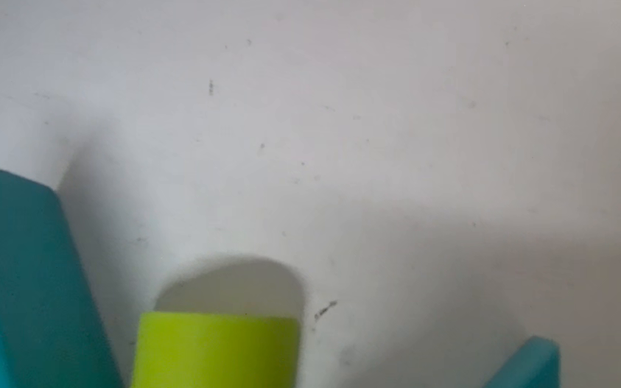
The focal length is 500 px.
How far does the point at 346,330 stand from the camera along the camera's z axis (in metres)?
0.12

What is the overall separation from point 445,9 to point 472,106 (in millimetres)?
26

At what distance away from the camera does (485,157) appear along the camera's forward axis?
0.12 meters

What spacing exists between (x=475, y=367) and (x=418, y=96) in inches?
2.48

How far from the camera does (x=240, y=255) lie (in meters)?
0.12

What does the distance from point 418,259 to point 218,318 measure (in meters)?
0.04

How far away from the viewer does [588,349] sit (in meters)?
0.10

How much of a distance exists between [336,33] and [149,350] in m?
0.08

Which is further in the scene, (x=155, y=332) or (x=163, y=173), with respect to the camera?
(x=163, y=173)

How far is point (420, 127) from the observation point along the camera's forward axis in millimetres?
121

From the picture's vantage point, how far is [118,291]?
13.1cm

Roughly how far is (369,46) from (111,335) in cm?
9.0

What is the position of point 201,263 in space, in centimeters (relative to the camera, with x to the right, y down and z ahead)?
(-2.4, 1.6, 12.7)

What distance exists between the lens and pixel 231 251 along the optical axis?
12.6 centimetres

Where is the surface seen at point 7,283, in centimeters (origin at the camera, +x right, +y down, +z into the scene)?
(-5.6, 1.7, 11.1)

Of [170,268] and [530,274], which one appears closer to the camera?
[530,274]

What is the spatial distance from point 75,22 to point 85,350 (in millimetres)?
81

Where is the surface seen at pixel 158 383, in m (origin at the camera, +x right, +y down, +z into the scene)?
(-0.029, 0.036, 0.107)

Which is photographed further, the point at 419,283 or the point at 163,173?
the point at 163,173

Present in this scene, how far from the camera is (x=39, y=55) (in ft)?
0.50

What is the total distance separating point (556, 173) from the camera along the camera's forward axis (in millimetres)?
111
